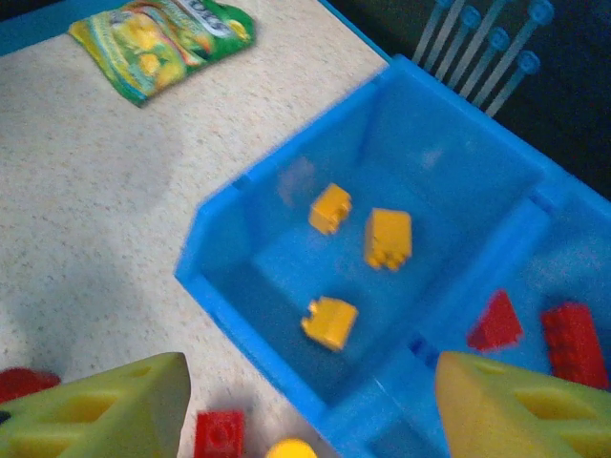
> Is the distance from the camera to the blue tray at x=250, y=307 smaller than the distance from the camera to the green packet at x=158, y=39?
yes
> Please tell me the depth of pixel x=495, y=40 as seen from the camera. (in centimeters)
about 36.2 centimeters
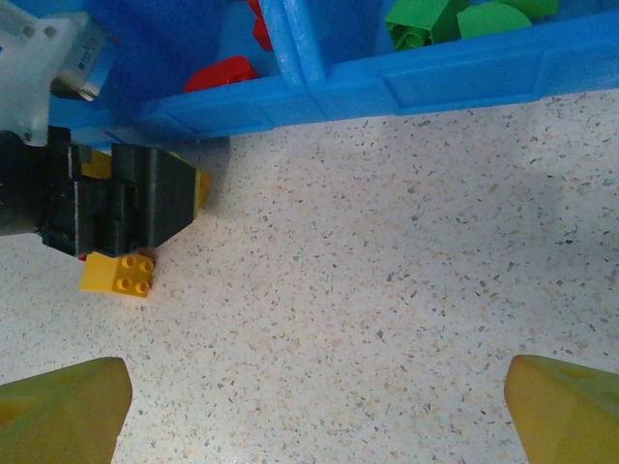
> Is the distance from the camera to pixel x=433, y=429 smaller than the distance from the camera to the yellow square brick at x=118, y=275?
yes
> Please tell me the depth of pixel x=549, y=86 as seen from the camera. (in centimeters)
about 17.3 centimeters
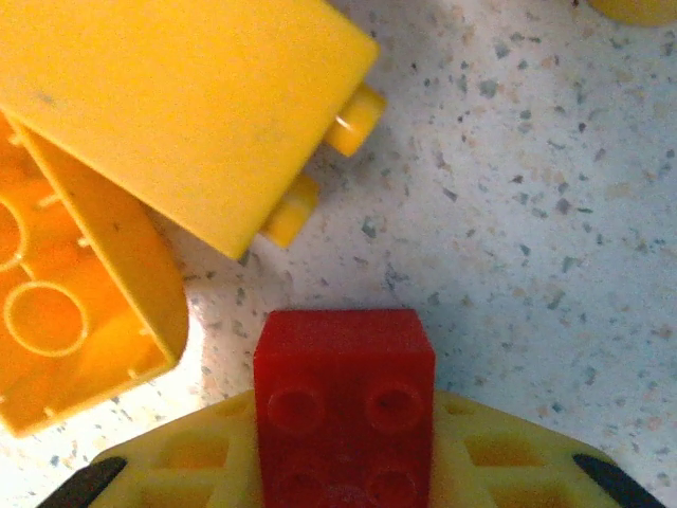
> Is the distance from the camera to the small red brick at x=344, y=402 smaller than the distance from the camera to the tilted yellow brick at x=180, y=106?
no
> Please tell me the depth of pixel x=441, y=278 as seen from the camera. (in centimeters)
about 8.8 centimeters
